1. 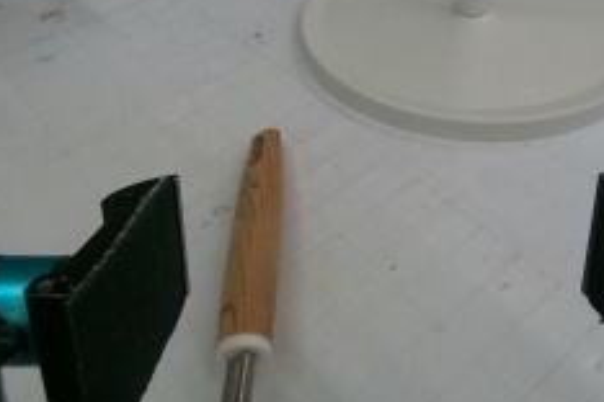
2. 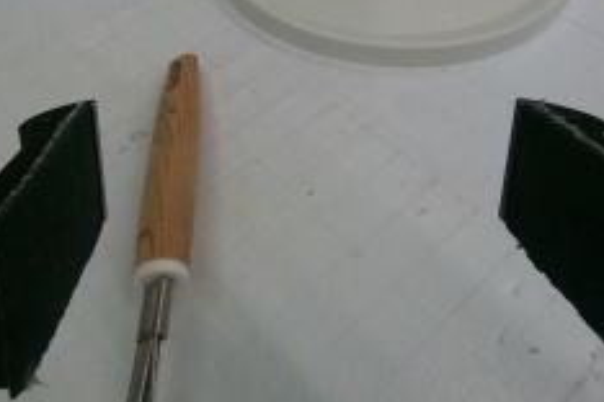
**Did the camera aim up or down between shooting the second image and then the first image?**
Up

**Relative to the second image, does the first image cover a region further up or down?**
Up

